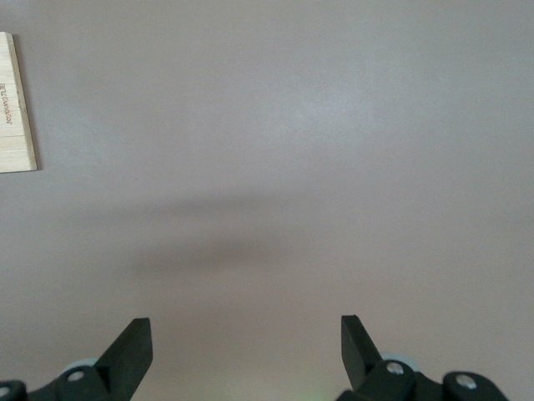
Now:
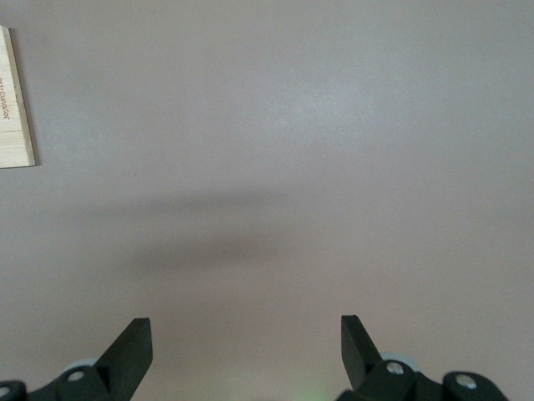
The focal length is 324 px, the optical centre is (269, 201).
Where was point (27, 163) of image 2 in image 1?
[29, 167]
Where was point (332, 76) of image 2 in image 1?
[332, 82]
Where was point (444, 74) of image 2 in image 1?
[443, 81]
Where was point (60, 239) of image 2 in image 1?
[61, 243]
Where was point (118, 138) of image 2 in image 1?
[120, 143]
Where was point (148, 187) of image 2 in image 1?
[149, 192]
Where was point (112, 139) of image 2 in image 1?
[113, 144]
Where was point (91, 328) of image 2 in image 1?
[91, 333]
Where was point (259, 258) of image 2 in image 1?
[259, 263]
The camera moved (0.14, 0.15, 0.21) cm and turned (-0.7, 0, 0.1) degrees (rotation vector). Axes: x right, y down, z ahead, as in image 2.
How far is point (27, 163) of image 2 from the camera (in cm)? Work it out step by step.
Match in image 1: (29, 167)
Lens distortion: small
With the camera's turn undone = (29, 167) rotated by (0.7, 0, -0.1) degrees = (29, 163)
Parallax in x = 29 - 27 = 2 px, too small to triangulate
Estimated depth ≈ 58.0 cm
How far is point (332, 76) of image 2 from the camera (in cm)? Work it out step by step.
Match in image 1: (332, 82)
Lens distortion: small
With the camera's turn undone = (332, 82) rotated by (0.7, 0, -0.1) degrees = (332, 77)
Parallax in y = 77 - 76 = 1 px, too small to triangulate
Estimated depth ≈ 55.8 cm
